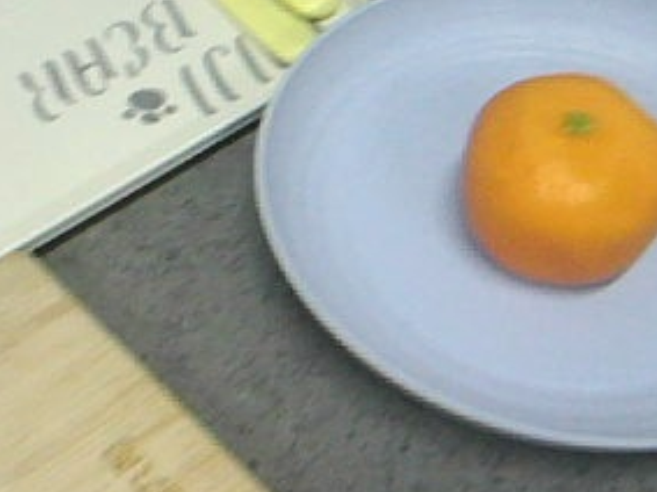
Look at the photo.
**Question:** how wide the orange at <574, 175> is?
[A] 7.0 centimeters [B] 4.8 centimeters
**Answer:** A

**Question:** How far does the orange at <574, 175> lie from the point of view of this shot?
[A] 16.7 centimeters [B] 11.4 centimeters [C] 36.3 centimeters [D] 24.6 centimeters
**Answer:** C

